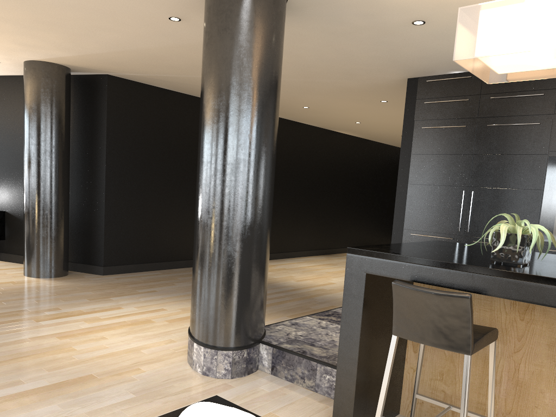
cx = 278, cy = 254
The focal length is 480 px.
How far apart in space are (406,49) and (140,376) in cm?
369

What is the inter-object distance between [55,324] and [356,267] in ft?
10.2

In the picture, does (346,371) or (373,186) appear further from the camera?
(373,186)

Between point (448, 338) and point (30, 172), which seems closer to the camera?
point (448, 338)

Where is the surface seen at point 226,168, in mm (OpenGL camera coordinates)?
(-347, 574, -3208)

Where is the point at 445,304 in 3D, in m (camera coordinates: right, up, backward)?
(0.73, -0.22, -2.08)

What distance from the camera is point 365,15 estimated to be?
12.2 feet

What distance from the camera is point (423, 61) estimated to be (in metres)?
4.83

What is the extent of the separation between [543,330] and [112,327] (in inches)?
137

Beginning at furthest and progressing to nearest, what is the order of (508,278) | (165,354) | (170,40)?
(170,40)
(165,354)
(508,278)

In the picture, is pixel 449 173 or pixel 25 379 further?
pixel 449 173

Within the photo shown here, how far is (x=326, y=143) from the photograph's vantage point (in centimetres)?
1029

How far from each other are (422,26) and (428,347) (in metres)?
2.62

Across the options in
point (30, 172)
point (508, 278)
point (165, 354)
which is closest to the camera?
point (508, 278)

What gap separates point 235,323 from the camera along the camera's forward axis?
335 cm

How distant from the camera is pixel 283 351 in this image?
3428 millimetres

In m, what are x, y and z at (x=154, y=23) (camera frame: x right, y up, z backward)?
(-1.10, 2.05, -4.26)

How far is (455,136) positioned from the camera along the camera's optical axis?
5196 mm

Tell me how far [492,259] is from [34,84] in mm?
5881

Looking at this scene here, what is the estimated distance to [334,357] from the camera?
3.32 metres

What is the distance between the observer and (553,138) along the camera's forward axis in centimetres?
459

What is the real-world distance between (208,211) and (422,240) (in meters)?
3.07

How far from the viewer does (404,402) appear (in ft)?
9.80
